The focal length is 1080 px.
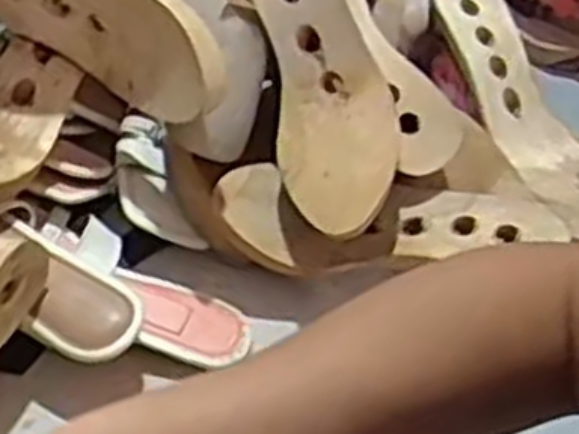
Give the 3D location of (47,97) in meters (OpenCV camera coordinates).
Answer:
(-0.161, -0.080, 0.722)

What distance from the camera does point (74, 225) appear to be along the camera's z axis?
0.742 metres

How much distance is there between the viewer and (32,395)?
69.3 centimetres

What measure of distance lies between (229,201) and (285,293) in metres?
0.074

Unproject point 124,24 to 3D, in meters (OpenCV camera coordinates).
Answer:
(-0.106, -0.124, 0.693)

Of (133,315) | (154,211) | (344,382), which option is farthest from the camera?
(154,211)

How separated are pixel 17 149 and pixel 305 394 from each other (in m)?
0.399

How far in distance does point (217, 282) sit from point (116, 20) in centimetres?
18.7

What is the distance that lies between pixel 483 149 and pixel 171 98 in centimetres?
22.2

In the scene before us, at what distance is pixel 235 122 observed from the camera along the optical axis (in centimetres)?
71.1

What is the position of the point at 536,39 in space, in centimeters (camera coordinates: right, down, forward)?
(21.0, -15.1, 90.4)

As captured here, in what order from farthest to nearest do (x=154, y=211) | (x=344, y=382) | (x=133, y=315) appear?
(x=154, y=211)
(x=133, y=315)
(x=344, y=382)

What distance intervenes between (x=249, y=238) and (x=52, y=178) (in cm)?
14.2

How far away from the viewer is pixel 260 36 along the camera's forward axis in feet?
2.297

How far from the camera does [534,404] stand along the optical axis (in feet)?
1.336

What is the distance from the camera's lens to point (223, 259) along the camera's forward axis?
741mm

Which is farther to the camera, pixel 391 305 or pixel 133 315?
pixel 133 315

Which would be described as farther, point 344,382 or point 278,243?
point 278,243

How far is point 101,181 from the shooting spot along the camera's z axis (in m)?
0.746

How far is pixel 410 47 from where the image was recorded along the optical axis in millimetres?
867

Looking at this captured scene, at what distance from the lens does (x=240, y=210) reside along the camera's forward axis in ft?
2.341

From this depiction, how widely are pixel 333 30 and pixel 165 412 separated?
38.9 cm

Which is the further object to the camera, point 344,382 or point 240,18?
point 240,18
